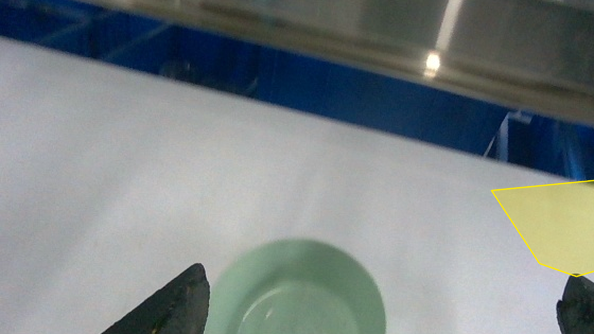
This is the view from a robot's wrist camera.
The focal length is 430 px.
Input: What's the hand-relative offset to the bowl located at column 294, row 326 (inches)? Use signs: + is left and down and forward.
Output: (+2.0, +7.0, +5.6)
